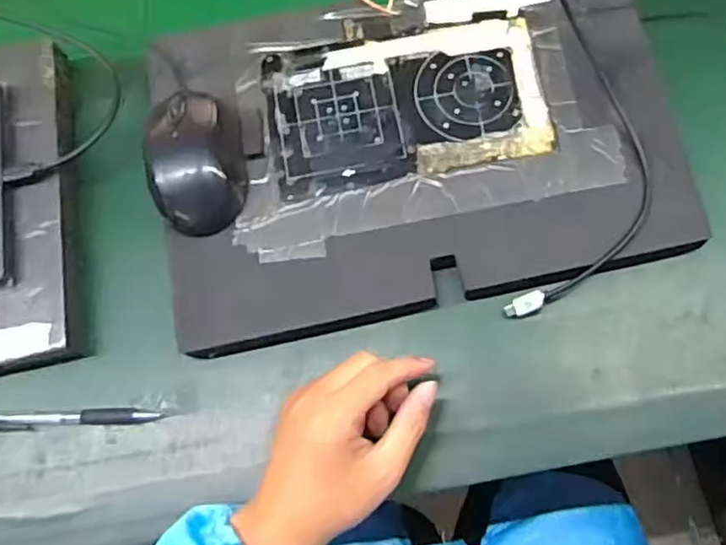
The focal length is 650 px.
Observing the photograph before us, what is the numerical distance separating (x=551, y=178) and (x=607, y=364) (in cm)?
14.2

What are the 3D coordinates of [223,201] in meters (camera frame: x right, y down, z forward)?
(-0.098, -0.052, 0.489)

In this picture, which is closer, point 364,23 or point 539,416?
point 539,416

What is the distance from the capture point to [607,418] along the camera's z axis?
0.44 meters

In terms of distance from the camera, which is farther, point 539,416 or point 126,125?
point 126,125

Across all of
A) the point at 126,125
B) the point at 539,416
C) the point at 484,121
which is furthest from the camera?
the point at 126,125

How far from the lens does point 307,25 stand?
0.54 m

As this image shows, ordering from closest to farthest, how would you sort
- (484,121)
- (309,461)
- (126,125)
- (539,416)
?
(309,461)
(539,416)
(484,121)
(126,125)

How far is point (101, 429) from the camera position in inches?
19.11

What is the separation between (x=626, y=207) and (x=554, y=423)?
16.3 cm

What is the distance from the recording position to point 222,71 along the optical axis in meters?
0.53

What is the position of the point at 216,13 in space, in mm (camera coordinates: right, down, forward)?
(-126, -231, 605)

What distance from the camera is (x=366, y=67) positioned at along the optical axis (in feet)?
1.69

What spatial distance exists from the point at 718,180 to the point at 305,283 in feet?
1.06

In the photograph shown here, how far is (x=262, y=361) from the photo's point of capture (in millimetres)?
484

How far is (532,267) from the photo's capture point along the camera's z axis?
45.7cm

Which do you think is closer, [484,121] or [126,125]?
[484,121]

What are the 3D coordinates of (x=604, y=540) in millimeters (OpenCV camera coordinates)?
(228, 252, 581)

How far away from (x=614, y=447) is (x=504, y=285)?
0.449 ft

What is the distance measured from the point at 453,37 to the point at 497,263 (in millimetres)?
189

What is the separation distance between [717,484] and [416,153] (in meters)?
0.70

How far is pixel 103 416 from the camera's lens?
485 mm

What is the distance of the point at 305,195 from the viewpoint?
0.49 meters
